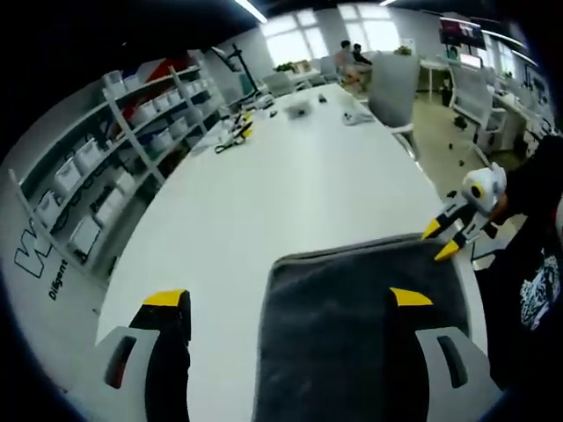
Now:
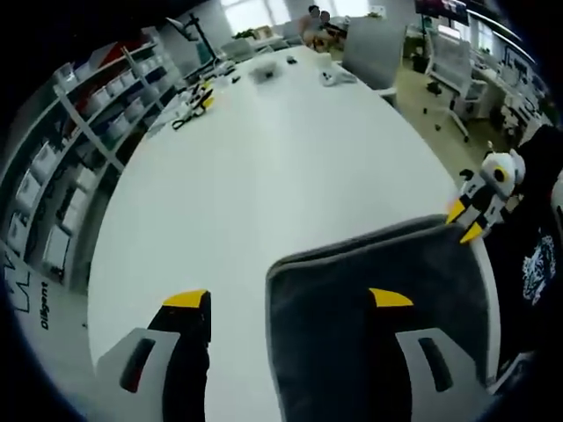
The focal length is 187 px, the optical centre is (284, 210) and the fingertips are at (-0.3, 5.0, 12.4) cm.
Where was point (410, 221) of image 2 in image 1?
[392, 237]
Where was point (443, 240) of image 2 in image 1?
[420, 253]
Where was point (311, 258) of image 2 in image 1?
[305, 257]
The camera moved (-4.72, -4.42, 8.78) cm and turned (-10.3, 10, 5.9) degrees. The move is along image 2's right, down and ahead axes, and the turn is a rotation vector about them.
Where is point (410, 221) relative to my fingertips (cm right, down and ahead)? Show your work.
Match in image 1: (392, 237)
Lens distortion: too large to triangulate
Estimated depth ≈ 24.0 cm
Right of the camera ≈ 19.3 cm
Down from the camera ≈ 1.6 cm
Offset = (right, down, depth) - fingertips = (19.3, 1.6, 24.0) - (-0.3, 5.0, 12.4) = (19.6, -3.4, 11.6) cm
Between the fingers? no
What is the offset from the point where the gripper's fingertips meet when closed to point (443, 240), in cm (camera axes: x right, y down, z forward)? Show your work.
Match in image 1: (420, 253)
Lens distortion: too large to triangulate
Estimated depth ≈ 19.9 cm
Right of the camera ≈ 23.6 cm
Down from the camera ≈ 4.4 cm
Offset = (right, down, depth) - fingertips = (23.6, 4.4, 19.9) - (-0.3, 5.0, 12.4) = (23.9, -0.6, 7.5) cm
Between the fingers? no
